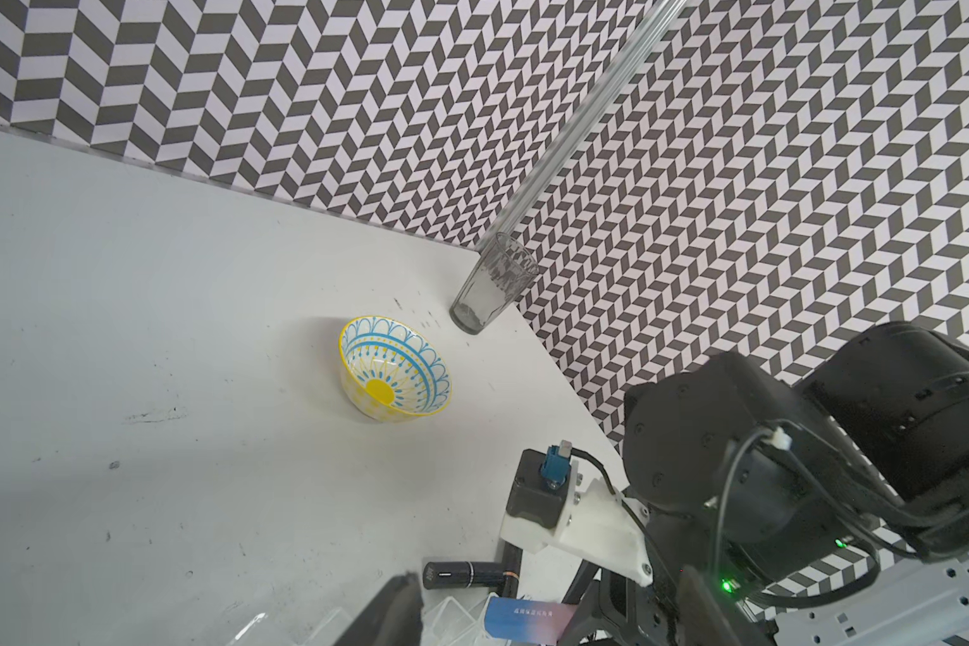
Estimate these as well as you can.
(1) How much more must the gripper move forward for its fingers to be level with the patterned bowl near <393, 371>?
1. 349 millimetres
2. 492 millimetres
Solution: 1
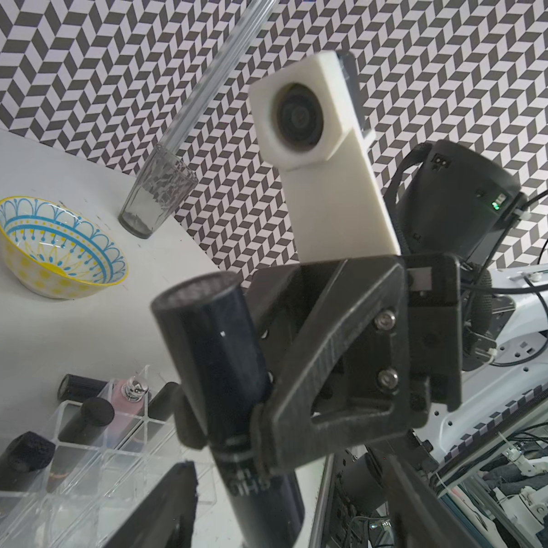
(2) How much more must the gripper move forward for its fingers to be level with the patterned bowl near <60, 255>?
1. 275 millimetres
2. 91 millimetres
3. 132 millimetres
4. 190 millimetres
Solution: 1
